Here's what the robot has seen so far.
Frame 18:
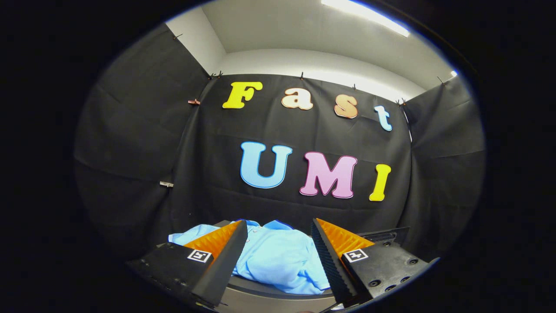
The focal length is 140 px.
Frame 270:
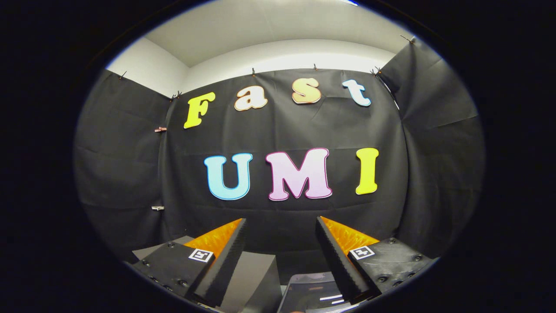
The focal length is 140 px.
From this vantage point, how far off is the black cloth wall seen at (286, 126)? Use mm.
854 mm
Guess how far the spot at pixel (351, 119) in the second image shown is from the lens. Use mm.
817 mm
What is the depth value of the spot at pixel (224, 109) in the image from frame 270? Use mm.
913 mm
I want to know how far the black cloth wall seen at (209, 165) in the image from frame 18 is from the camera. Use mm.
899 mm
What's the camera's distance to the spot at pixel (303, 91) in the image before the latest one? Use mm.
1015 mm
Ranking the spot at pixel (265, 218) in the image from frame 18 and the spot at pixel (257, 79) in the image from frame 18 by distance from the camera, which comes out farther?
the spot at pixel (257, 79) in the image from frame 18
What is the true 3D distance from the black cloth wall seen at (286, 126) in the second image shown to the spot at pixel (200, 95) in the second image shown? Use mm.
859 mm
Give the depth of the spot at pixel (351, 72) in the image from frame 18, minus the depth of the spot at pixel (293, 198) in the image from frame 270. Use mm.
300 mm
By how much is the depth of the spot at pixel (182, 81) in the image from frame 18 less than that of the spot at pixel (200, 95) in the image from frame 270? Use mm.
250 mm
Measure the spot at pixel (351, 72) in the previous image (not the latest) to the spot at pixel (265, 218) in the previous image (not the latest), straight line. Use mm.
1762 mm
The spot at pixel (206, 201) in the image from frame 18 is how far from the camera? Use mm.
862 mm
